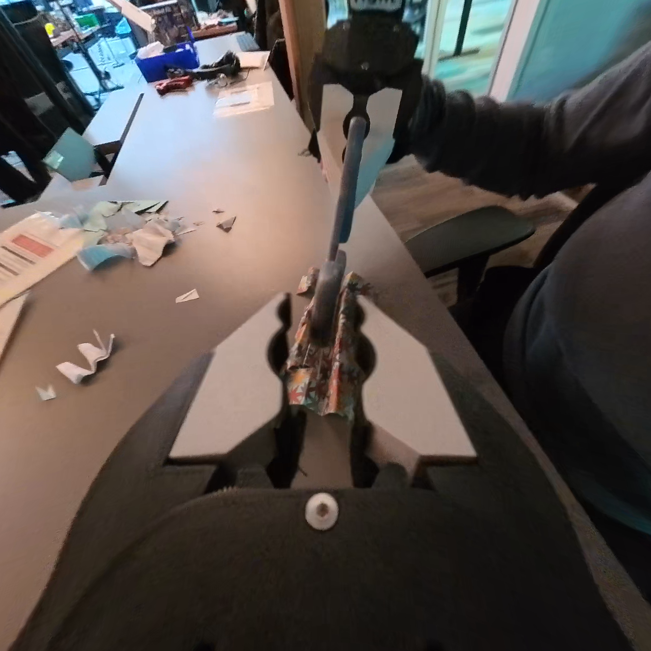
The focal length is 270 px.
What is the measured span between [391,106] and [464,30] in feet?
16.30

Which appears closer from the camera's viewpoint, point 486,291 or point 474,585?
point 474,585

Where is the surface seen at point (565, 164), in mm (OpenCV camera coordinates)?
(280, -188, 319)

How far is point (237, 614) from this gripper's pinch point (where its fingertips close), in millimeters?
127

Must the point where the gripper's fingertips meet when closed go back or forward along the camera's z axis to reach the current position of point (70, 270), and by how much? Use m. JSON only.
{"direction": "forward", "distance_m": 0.263}

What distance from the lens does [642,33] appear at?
56.34 inches

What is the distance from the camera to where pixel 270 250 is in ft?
1.27

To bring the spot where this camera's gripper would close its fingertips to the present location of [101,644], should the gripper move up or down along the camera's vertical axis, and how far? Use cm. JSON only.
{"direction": "down", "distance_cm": 5.8}

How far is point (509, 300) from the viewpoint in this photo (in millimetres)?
416

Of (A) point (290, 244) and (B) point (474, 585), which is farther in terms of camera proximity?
(A) point (290, 244)

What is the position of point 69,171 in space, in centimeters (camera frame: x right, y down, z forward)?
(-73.4, -44.2, 78.2)

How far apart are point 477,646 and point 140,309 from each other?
1.344 ft

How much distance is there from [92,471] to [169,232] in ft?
1.08

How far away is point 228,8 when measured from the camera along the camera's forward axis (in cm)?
347.5

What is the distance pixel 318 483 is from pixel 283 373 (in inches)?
3.89

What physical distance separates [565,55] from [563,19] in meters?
0.17

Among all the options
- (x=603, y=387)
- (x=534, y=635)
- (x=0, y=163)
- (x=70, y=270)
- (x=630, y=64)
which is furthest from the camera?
(x=0, y=163)

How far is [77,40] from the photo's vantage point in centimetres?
327.9

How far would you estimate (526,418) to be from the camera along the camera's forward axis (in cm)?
33.7

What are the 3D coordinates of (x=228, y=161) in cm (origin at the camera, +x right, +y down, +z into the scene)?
(-20.5, -34.6, 57.5)

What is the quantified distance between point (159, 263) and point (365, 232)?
30.1 centimetres

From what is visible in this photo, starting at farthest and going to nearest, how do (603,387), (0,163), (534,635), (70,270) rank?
(0,163)
(70,270)
(603,387)
(534,635)

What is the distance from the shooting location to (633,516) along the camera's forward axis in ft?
0.91

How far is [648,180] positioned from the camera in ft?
0.76

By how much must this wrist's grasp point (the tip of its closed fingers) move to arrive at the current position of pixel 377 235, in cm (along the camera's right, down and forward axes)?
(7.3, -11.0, 22.8)

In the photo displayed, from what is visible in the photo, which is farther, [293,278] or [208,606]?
[293,278]

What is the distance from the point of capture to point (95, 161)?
90.3cm
